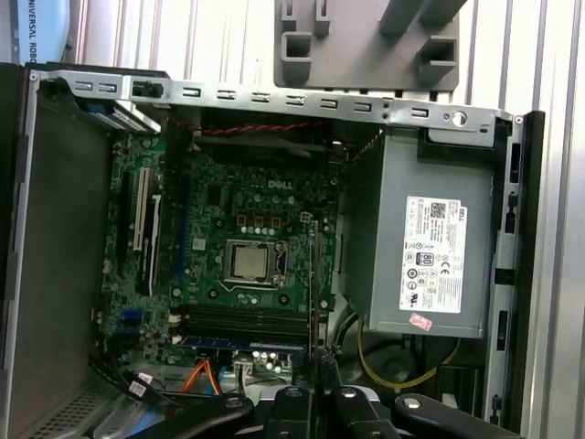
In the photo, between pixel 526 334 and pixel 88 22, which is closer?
pixel 526 334

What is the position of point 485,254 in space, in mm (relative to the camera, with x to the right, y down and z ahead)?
(134, 21, 248)

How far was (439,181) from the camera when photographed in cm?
24.9

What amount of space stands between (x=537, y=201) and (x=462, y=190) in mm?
46

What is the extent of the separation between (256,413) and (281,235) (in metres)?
0.281

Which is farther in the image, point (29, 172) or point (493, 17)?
point (493, 17)

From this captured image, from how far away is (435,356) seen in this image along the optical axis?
36.6 centimetres

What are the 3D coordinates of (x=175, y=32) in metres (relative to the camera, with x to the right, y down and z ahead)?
(-0.128, -0.214, 0.400)

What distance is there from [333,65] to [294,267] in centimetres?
22.5

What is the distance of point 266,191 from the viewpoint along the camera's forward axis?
0.387 m

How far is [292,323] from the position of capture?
1.253ft

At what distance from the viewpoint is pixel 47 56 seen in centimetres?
35.7

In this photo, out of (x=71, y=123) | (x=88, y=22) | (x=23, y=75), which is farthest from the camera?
(x=88, y=22)

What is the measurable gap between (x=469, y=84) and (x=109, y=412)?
19.51 inches

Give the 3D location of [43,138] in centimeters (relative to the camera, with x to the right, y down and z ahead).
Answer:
(-19.5, -6.7, 28.1)

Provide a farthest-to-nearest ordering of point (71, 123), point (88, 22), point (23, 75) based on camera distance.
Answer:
1. point (88, 22)
2. point (71, 123)
3. point (23, 75)

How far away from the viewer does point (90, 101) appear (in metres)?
0.248

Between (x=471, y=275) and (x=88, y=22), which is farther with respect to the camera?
(x=88, y=22)

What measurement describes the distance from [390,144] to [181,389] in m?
0.287

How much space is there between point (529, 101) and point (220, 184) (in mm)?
359

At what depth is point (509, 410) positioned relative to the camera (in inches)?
9.32

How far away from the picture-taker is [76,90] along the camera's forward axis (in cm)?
22.8

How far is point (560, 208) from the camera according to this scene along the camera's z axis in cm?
40.5
